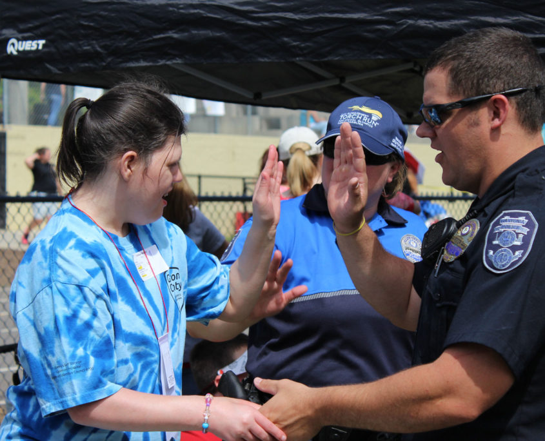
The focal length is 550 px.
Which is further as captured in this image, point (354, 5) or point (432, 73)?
point (354, 5)

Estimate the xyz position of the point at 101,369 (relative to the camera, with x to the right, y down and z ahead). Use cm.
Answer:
(-46, 40, 149)

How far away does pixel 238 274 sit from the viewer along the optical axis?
6.96ft

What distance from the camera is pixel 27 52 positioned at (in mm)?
2859

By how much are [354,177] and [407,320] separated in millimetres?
565

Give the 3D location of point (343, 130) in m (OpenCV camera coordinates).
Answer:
(0.24, -0.31, 1.88)

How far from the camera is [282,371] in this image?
2070mm

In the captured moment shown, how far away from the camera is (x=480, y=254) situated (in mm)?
1423

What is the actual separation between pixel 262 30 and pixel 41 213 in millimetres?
9205

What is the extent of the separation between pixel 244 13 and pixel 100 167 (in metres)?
1.29

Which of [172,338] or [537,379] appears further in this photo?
[172,338]

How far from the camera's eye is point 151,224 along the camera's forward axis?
6.24ft

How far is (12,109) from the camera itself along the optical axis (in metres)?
16.9

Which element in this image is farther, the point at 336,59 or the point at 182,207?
the point at 182,207

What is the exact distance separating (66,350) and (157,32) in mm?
1776

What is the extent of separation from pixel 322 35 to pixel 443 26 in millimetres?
537

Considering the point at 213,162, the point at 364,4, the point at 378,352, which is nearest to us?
the point at 378,352

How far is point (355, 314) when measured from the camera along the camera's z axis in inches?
81.4

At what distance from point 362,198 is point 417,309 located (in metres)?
0.47

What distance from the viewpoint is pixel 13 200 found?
3.88 metres

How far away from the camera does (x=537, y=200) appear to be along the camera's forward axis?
1.39 metres

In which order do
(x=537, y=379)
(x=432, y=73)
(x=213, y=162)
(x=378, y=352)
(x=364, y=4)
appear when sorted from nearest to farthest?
(x=537, y=379) < (x=432, y=73) < (x=378, y=352) < (x=364, y=4) < (x=213, y=162)

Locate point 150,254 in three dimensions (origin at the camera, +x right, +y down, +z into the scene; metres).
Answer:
(-0.39, 0.11, 1.79)
